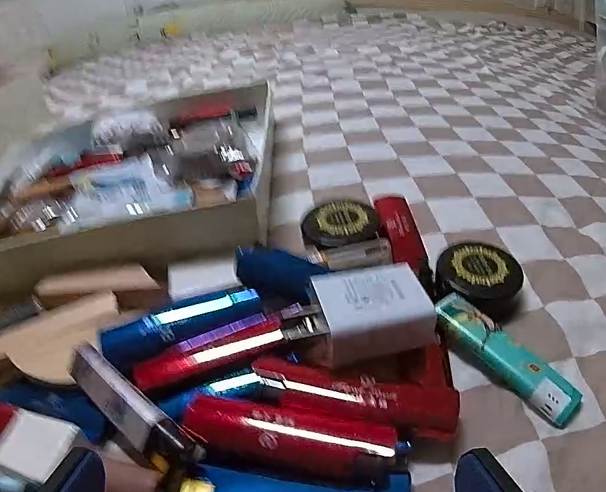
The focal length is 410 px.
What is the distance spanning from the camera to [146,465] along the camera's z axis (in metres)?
0.142

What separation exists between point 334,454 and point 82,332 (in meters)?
0.144

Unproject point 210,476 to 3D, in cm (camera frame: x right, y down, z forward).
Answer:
(-3.4, 8.3, 13.2)

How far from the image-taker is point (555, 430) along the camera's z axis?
13.6 centimetres

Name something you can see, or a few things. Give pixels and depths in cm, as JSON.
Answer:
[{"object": "teal lighter-shaped case", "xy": [507, 362], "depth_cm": 15.9}, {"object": "white charger", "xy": [373, 315], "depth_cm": 16.1}, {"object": "bedspread", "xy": [581, 288], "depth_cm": 20.6}, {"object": "tray", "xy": [91, 254], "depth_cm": 22.8}]

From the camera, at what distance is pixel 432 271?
223 millimetres

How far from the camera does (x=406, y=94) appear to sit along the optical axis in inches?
20.09

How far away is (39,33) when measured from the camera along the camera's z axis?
0.959m

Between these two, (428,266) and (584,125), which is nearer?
(428,266)

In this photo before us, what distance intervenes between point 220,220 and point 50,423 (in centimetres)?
13.5

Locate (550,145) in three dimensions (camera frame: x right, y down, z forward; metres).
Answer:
(0.260, -0.119, 0.379)

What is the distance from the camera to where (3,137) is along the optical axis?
1.733ft

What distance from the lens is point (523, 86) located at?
0.561 meters

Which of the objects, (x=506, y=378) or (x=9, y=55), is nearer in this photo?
(x=506, y=378)

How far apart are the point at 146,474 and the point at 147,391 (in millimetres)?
42

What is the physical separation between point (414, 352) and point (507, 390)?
4.6cm

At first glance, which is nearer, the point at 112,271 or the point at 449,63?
the point at 112,271

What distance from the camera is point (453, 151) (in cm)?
36.1
